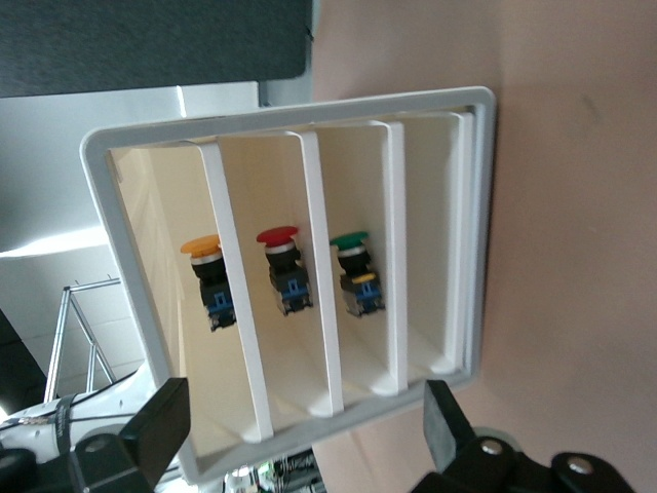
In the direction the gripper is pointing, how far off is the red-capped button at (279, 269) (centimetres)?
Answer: around 20.5 cm
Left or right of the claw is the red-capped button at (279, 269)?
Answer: left
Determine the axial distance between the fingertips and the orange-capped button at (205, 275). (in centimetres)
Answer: around 17.1 cm
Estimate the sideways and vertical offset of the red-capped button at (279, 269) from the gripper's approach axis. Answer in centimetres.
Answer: left 3.8 cm; up 2.7 cm
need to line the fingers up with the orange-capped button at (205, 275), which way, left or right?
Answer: left
